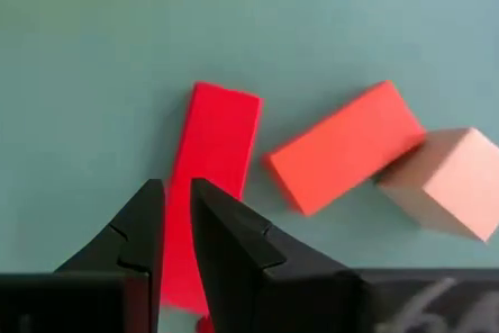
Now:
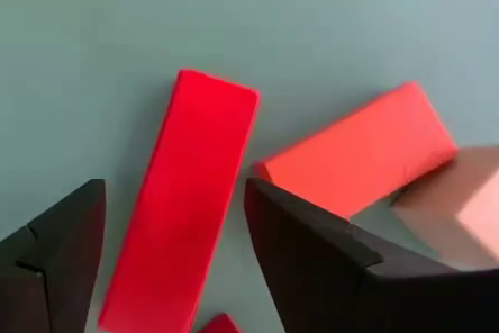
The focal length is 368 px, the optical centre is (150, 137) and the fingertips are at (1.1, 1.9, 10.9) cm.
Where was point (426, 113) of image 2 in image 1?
[399, 106]
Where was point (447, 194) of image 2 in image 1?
[418, 171]
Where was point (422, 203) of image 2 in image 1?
[399, 180]
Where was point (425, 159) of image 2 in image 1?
[399, 144]
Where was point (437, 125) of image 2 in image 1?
[408, 115]
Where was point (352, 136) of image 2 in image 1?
[339, 130]
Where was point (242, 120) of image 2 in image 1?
[248, 123]
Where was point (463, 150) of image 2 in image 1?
[431, 133]
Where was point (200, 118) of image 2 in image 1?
[216, 123]
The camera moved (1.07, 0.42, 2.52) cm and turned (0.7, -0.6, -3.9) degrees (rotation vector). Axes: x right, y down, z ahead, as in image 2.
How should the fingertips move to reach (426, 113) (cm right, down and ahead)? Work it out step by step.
In image 1: (399, 106)
Lens distortion: small
Corrected for the turn = (399, 106) rotated by (-0.7, 0.6, 3.9) degrees = (406, 128)
Shift in x = 406 - 426 = -20 px
Pixels from centre = 406 - 150 = 256 px
Depth = (focal length * move right - pixels from centre * move ahead) / shift = (368 * 1.07 - 256 * 2.52) / (-20) = (393.76 - 645.12) / (-20) = -251.36 / (-20) = 12.6 cm
Right of the camera: about 9.6 cm
Down from the camera: about -0.9 cm
Offset = (right, down, depth) - fingertips = (9.6, -0.9, 12.6) - (1.1, 1.9, 10.9) = (8.5, -2.8, 1.7) cm
Between the fingers? no
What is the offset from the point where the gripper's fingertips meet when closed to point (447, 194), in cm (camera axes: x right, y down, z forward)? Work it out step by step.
In image 1: (418, 171)
Lens distortion: small
Corrected for the turn = (418, 171) rotated by (-0.7, 0.6, 3.9) degrees = (421, 194)
Shift in x = 421 - 447 = -26 px
Pixels from centre = 421 - 150 = 271 px
Depth = (focal length * move right - pixels from centre * move ahead) / shift = (368 * 1.07 - 271 * 2.52) / (-26) = (393.76 - 682.92) / (-26) = -289.16 / (-26) = 11.1 cm
Right of the camera = (x - centre x) * depth / focal length = (447 - 150) * 11.1 / 368 = 9.0 cm
Down from the camera = (y - centre y) * depth / focal length = (194 - 137) * 11.1 / 368 = 1.7 cm
Offset = (right, down, depth) - fingertips = (9.0, 1.7, 11.1) - (1.1, 1.9, 10.9) = (7.9, -0.2, 0.2) cm
Between the fingers? no
